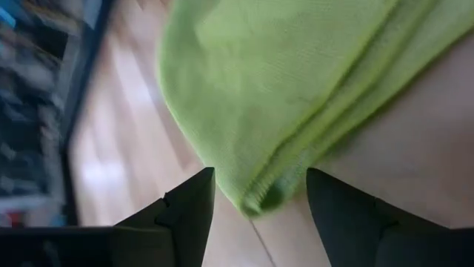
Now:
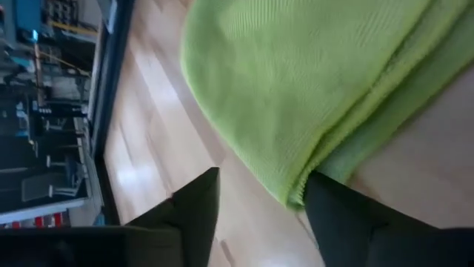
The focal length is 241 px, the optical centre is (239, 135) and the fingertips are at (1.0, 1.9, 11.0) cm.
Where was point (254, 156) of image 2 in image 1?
[213, 162]
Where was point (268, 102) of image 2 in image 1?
[233, 110]
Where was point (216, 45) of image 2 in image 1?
[188, 50]
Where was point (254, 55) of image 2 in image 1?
[224, 64]
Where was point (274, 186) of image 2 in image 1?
[231, 190]
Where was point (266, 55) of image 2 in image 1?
[235, 66]
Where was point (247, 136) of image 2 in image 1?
[210, 139]
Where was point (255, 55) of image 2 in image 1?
[225, 65]
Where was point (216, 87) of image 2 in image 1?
[186, 90]
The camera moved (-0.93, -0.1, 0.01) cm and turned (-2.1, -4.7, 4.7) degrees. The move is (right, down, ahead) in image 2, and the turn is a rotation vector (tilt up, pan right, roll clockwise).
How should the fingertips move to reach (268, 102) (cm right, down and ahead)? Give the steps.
In image 1: (233, 110)
Lens distortion: small
Without the rotation = (233, 110) rotated by (2.1, 4.7, -4.7) degrees = (250, 101)
Shift in x = 250 - 268 = -18 px
Pixels from centre = 250 - 239 = 11 px
Depth = (focal length × move right - pixels from centre × move ahead) / shift = (241 × (-0.93) - 11 × 0.01) / (-18) = (-224.13 - 0.11) / (-18) = -224.24 / (-18) = 12.5 cm
Right of the camera = (x - centre x) × depth / focal length = (268 - 239) × 12.5 / 241 = 1.5 cm
Down from the camera = (y - centre y) × depth / focal length = (102 - 135) × 12.5 / 241 = -1.7 cm
Offset = (right, down, depth) - fingertips = (1.5, -1.7, 12.5) - (1.0, 1.9, 11.0) = (0.5, -3.6, 1.5) cm
Between the fingers? no
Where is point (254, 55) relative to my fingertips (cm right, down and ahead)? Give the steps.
In image 1: (224, 64)
Lens distortion: small
Without the rotation = (224, 64) rotated by (2.1, 4.7, -4.7) degrees = (238, 55)
Shift in x = 238 - 254 = -16 px
Pixels from centre = 238 - 239 = -1 px
Depth = (focal length × move right - pixels from centre × move ahead) / shift = (241 × (-0.93) - (-1) × 0.01) / (-16) = (-224.13 - (-0.01)) / (-16) = -224.12 / (-16) = 14.0 cm
Right of the camera = (x - centre x) × depth / focal length = (254 - 239) × 14.0 / 241 = 0.9 cm
Down from the camera = (y - centre y) × depth / focal length = (55 - 135) × 14.0 / 241 = -4.6 cm
Offset = (right, down, depth) - fingertips = (0.9, -4.6, 14.0) - (1.0, 1.9, 11.0) = (-0.1, -6.5, 3.0) cm
Between the fingers? no
